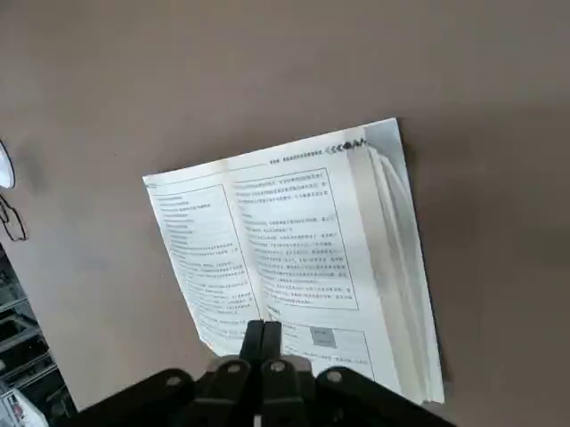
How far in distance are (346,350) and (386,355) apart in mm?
35

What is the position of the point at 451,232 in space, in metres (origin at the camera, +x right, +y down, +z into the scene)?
(0.119, 0.013, 0.248)

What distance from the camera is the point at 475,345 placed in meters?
0.26

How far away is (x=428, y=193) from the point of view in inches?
9.77

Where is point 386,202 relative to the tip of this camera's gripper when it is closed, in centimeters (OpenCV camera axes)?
(8.3, -6.4, 9.9)

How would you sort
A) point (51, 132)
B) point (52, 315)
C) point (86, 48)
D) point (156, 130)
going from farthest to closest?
point (52, 315) > point (51, 132) > point (86, 48) > point (156, 130)

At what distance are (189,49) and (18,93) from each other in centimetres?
51.4

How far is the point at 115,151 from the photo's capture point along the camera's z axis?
1.628 feet

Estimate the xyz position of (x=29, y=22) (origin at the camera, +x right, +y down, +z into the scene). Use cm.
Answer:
(-39.7, -29.8, 53.2)

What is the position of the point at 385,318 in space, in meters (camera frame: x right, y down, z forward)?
(0.078, 0.082, 0.271)

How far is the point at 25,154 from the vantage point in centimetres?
72.8

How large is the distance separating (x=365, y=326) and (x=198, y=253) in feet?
0.64

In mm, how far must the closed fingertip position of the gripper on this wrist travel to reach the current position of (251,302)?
222

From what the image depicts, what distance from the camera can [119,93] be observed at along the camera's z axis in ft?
1.46

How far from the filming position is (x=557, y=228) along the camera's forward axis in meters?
0.21

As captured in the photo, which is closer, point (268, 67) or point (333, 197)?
point (333, 197)

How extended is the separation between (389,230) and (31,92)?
26.66 inches

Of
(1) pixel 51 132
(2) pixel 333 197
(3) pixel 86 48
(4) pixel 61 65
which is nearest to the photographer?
(2) pixel 333 197

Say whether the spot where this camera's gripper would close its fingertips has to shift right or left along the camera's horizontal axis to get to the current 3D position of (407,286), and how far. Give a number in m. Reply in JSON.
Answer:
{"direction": "right", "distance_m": 0.103}

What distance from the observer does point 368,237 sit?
0.26 m

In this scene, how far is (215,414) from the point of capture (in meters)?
0.08

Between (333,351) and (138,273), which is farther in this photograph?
(138,273)

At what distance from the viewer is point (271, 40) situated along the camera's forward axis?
28.6cm

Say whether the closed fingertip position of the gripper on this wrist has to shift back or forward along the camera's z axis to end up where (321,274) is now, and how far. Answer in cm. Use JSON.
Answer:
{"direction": "forward", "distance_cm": 13.6}

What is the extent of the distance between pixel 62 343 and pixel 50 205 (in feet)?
1.88

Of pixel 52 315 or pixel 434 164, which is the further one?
pixel 52 315

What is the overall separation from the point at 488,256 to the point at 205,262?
270 mm
